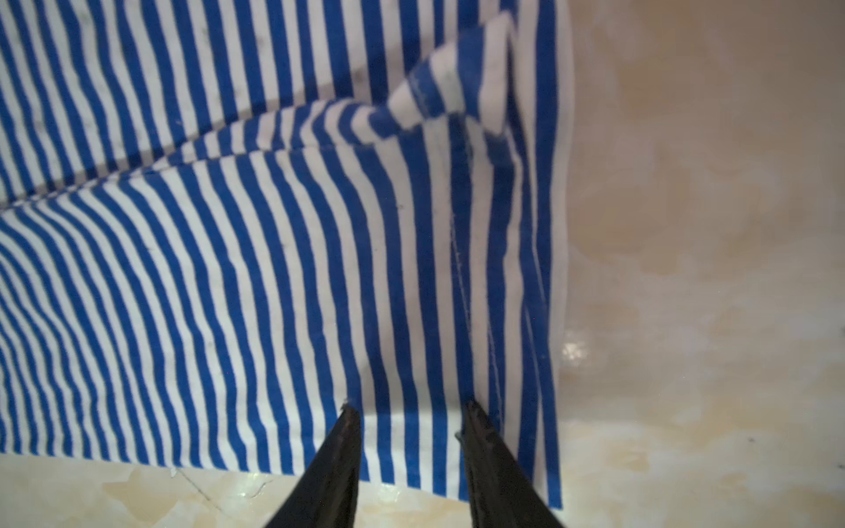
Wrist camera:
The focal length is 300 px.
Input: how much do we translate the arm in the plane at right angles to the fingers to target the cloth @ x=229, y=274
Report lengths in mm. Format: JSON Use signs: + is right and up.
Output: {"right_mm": -59, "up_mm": 36}
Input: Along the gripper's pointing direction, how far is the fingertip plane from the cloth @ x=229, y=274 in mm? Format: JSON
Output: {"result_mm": 25}
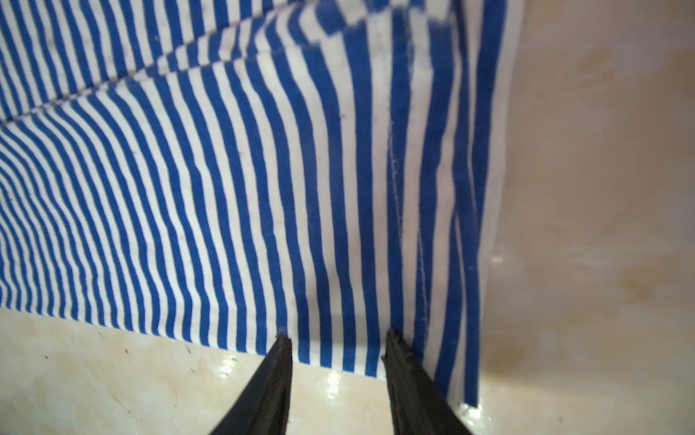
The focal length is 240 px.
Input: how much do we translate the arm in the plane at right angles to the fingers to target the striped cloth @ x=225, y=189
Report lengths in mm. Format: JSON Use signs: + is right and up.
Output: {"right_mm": -42, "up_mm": 51}
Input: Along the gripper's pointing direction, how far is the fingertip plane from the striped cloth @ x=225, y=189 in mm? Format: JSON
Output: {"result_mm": 27}
